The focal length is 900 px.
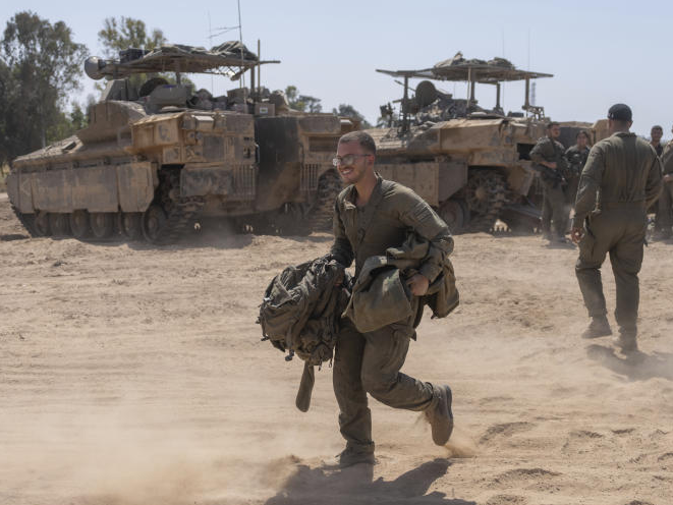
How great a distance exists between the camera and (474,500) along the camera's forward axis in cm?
411

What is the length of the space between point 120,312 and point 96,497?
4.65 m

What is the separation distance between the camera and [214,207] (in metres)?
15.8

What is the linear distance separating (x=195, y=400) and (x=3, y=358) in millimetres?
2022

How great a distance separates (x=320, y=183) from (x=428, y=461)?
12.4 metres

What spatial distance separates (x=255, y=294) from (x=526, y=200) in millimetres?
9615

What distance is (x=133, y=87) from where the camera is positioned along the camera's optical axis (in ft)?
57.6

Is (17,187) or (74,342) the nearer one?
(74,342)

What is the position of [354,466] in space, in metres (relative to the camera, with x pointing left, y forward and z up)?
(-0.09, 4.61, -1.10)

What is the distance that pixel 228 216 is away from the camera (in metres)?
16.5

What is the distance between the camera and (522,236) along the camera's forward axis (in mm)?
15552

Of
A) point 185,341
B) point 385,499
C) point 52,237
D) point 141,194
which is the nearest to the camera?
point 385,499

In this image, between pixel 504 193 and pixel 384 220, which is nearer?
pixel 384 220

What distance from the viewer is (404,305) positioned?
13.4ft

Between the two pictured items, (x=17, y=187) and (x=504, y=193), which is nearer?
(x=504, y=193)

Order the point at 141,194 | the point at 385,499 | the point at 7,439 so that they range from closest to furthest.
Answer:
the point at 385,499
the point at 7,439
the point at 141,194

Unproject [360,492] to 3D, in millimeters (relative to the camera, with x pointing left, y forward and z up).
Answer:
(-118, 4303, -1146)

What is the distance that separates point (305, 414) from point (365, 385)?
4.58 ft

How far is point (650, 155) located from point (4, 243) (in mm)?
13249

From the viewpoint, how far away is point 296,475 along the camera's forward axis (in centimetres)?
454

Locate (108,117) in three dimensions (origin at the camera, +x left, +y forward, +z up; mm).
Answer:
(4099, 16489, 2432)

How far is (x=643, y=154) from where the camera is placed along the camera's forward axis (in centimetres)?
674

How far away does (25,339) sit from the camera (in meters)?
7.77
